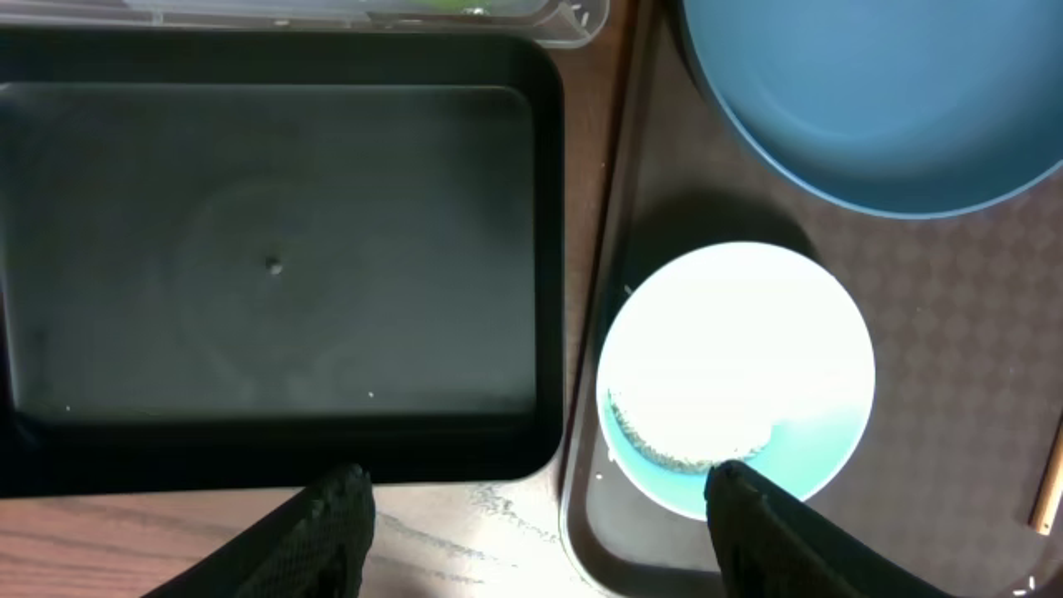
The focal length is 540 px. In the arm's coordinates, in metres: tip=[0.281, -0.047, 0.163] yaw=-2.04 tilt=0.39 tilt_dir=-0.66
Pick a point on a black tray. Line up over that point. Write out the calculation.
Black tray: pixel (283, 200)
Going straight down, the gripper lands at: (505, 344)
Error right in the image ≈ -0.105 m
Error up in the image ≈ 0.069 m
Image right, in the arm's axes = (cos(yaw), sin(yaw)) = (cos(-2.04), sin(-2.04)) = (-0.452, -0.892)
Image up, in the arm's axes = (-sin(yaw), cos(yaw)) = (0.892, -0.452)
Move = error right × image right + error up × image up = -0.105 × (-0.452, -0.892) + 0.069 × (0.892, -0.452) = (0.109, 0.062) m
Goal = tip + move = (0.281, -0.047) + (0.109, 0.062) = (0.390, 0.015) m
Length of the move = √(0.109² + 0.062²) = 0.125 m
Lined up to begin with (within 0.02 m)? 0.125 ≥ 0.02, so no
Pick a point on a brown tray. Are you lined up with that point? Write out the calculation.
Brown tray: pixel (954, 281)
Going straight down, the gripper lands at: (505, 344)
Error right in the image ≈ 0.233 m
Error up in the image ≈ 0.034 m
Image right, in the arm's axes = (cos(yaw), sin(yaw)) = (cos(-2.04), sin(-2.04)) = (-0.452, -0.892)
Image up, in the arm's axes = (-sin(yaw), cos(yaw)) = (0.892, -0.452)
Move = error right × image right + error up × image up = 0.233 × (-0.452, -0.892) + 0.034 × (0.892, -0.452) = (-0.075, -0.223) m
Goal = tip + move = (0.281, -0.047) + (-0.075, -0.223) = (0.206, -0.270) m
Length of the move = √((-0.075)² + (-0.223)²) = 0.235 m
Lined up (within 0.02 m)? 0.235 ≥ 0.02, so no
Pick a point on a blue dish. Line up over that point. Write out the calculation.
Blue dish: pixel (891, 97)
Going straight down, the gripper lands at: (505, 344)
Error right in the image ≈ 0.189 m
Error up in the image ≈ 0.125 m
Image right, in the arm's axes = (cos(yaw), sin(yaw)) = (cos(-2.04), sin(-2.04)) = (-0.452, -0.892)
Image up, in the arm's axes = (-sin(yaw), cos(yaw)) = (0.892, -0.452)
Move = error right × image right + error up × image up = 0.189 × (-0.452, -0.892) + 0.125 × (0.892, -0.452) = (0.026, -0.225) m
Goal = tip + move = (0.281, -0.047) + (0.026, -0.225) = (0.307, -0.272) m
Length of the move = √(0.026² + (-0.225)²) = 0.226 m
Lined up to begin with (within 0.02 m)? 0.226 ≥ 0.02, so no
